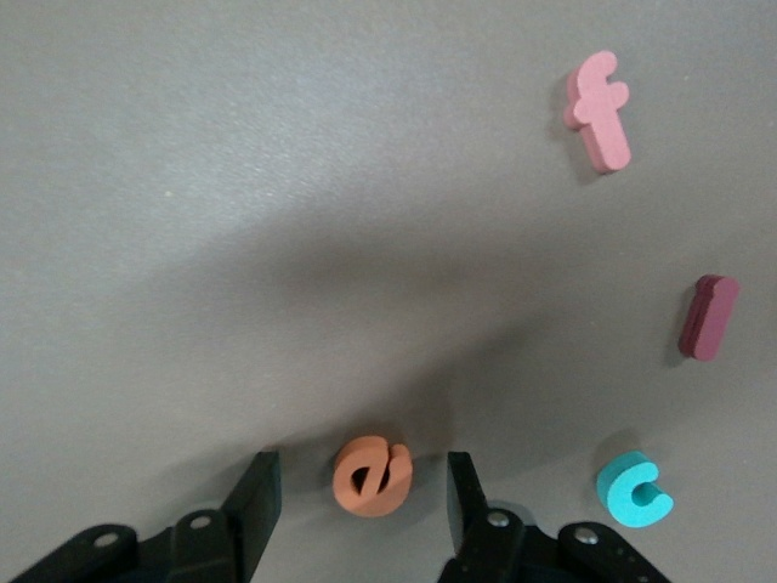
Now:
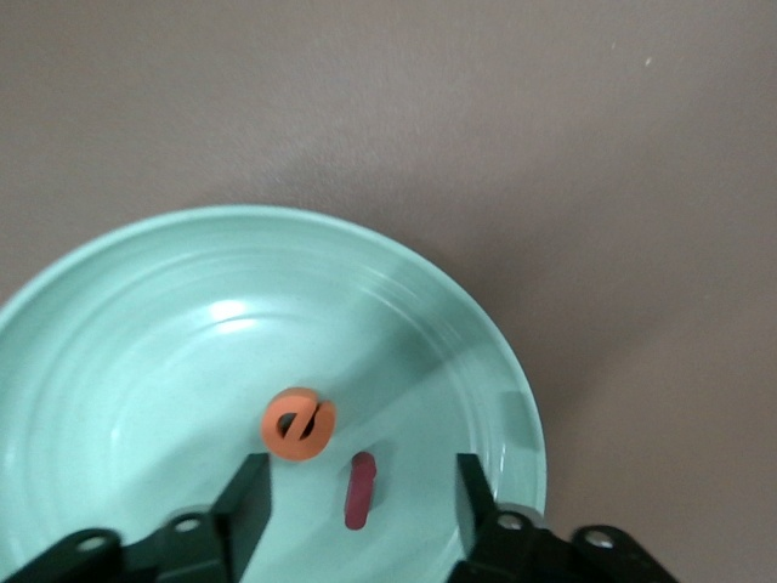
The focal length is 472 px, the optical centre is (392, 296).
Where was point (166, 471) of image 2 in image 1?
out of view
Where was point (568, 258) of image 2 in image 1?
out of view
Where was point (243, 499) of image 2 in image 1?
on the gripper
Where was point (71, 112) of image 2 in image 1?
out of view
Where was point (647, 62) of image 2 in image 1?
out of view
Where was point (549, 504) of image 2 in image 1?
out of view
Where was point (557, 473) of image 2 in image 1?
out of view
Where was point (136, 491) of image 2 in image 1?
out of view
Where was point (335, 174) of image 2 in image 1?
out of view
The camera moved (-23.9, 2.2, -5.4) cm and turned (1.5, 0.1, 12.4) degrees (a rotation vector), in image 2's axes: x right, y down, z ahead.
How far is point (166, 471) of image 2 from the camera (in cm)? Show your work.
Match in image 1: out of view, so can't triangulate
Depth by eye ≈ 16.7 cm
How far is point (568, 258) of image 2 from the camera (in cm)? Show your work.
Match in image 1: out of view, so can't triangulate
Depth by eye ≈ 18.1 cm
